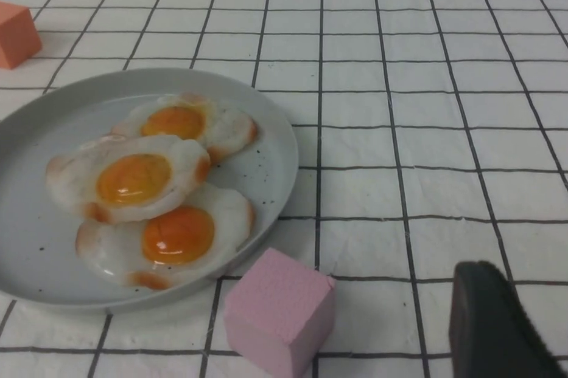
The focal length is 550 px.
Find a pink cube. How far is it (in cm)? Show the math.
Position in the image: (280, 301)
Edges: (236, 285), (324, 341)
Size in pixels = sqrt((324 - 236)^2 + (341 - 285)^2) = 104 px
Real size: about 4.5 cm
Depth = focal length * real size / size in pixels = 550 * 4.5 / 104 = 23.8 cm
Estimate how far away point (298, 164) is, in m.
0.304
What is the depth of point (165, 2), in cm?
48.4
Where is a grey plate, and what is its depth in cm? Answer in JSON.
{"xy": [3, 220], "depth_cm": 29.4}
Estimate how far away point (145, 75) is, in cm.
37.0
